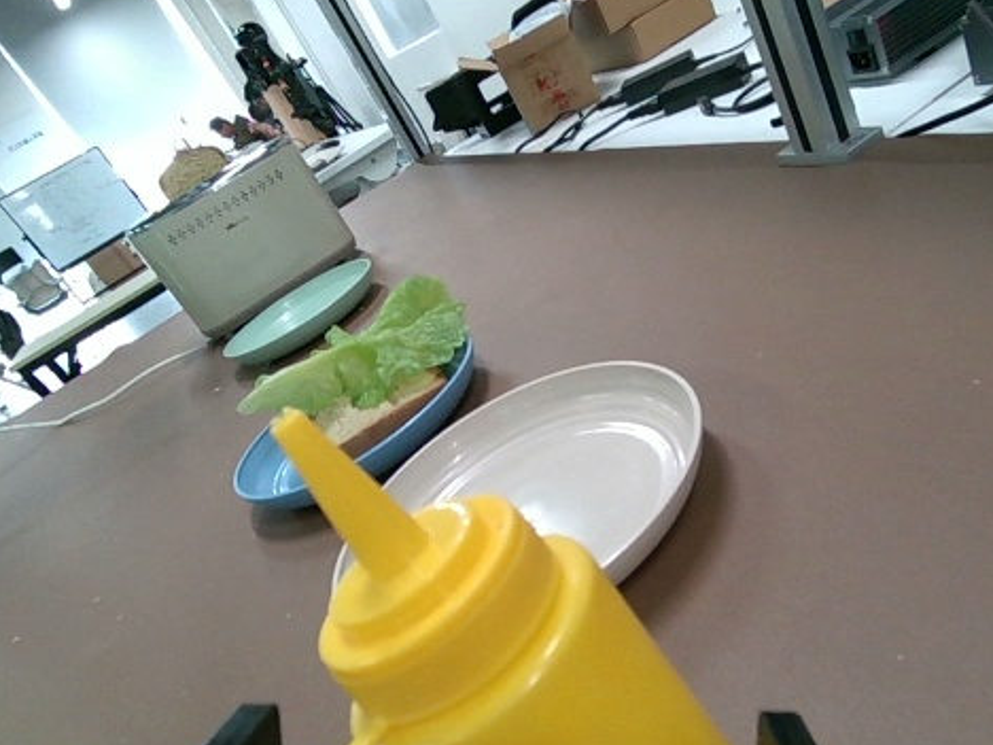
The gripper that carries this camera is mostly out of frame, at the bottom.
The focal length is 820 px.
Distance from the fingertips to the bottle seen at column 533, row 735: 5 cm.
